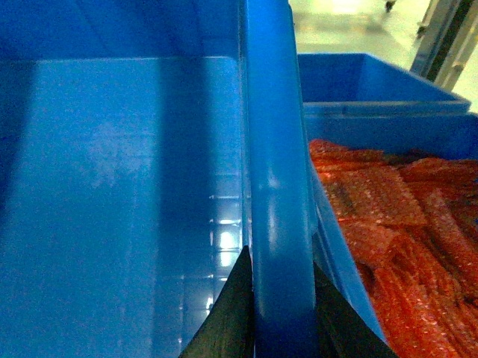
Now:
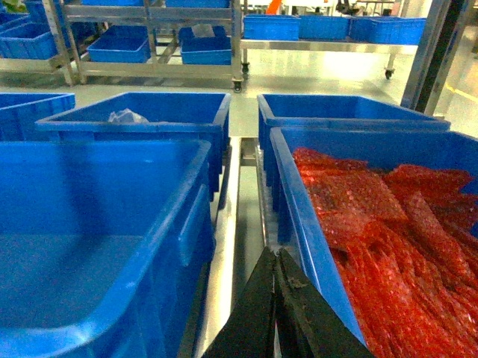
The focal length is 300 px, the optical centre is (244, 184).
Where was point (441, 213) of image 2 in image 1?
[456, 208]
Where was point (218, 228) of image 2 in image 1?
hidden
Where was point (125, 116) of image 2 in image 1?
hidden
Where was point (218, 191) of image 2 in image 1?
hidden
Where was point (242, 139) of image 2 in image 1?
hidden
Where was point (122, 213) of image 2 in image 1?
hidden
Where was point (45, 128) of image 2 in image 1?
hidden
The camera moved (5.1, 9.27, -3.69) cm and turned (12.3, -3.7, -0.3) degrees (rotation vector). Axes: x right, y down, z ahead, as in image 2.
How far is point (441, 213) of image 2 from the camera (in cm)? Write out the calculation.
Match in image 1: (456, 208)
Lens distortion: small
With the camera's turn undone = (456, 208) rotated by (-12.3, 3.7, 0.3) degrees = (496, 279)
Disparity in y = 279 - 213 = 66 px
Pixels from centre = 279 - 184 = 95 px
Depth = (focal length * move down - pixels from centre * move ahead) / disparity = (300 * 9.27 - 95 * (-3.69)) / 66 = (2781 - (-350.55)) / 66 = 3131.55 / 66 = 47.4 cm
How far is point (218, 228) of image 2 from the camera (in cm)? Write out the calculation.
Match in image 1: hidden, so can't triangulate
Estimated depth ~ 51.4 cm
